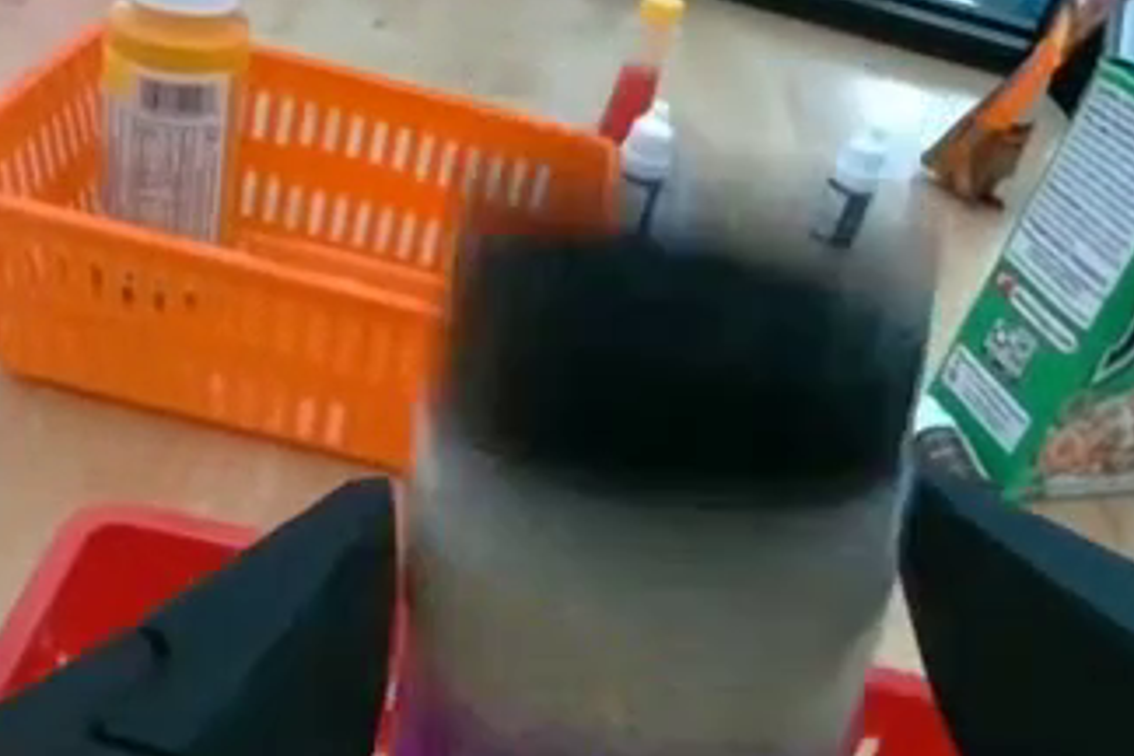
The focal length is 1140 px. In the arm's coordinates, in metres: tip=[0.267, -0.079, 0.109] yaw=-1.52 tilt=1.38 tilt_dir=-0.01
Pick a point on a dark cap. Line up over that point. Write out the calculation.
Dark cap: pixel (673, 432)
Where the gripper would land: below the picture
Gap right in the picture ≈ -0.007 m
Gap up in the picture ≈ -0.018 m (measured parallel to the ground, though from here the point appears above the landing spot)
Picture right, in the arm's axes = (cos(yaw), sin(yaw)) = (cos(-1.52), sin(-1.52)) = (0.051, -0.999)
Picture up, in the arm's axes = (-sin(yaw), cos(yaw)) = (0.999, 0.051)
Move = gap right × picture right + gap up × picture up = -0.007 × (0.051, -0.999) + (-0.018) × (0.999, 0.051) = (-0.018, 0.006) m
Goal = tip + move = (0.267, -0.079) + (-0.018, 0.006) = (0.249, -0.073) m
Distance to move = √((-0.018)² + 0.006²) = 0.019 m
Lined up before moving (within 0.02 m)? 0.019 < 0.02, so yes
